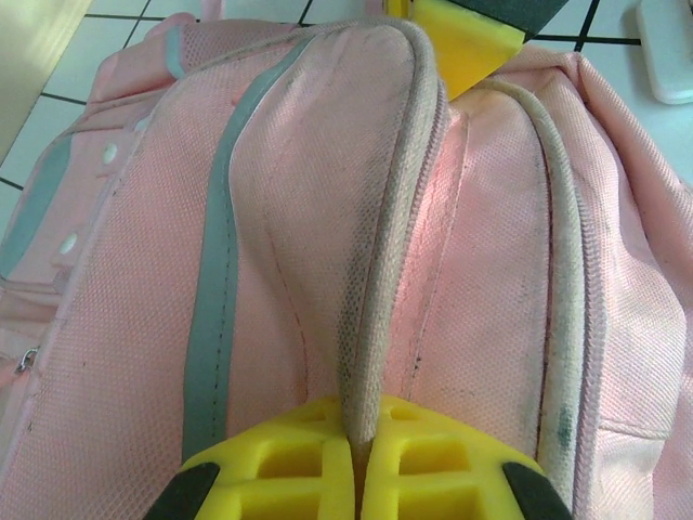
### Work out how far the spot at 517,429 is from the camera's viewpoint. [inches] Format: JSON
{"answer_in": 3.5}

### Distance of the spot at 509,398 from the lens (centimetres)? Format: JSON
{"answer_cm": 9.0}

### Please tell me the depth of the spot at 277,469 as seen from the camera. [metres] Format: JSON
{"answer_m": 0.071}

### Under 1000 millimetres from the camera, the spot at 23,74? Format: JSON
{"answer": true}

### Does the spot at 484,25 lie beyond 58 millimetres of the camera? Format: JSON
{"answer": true}

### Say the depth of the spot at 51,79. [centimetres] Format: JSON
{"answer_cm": 45.2}

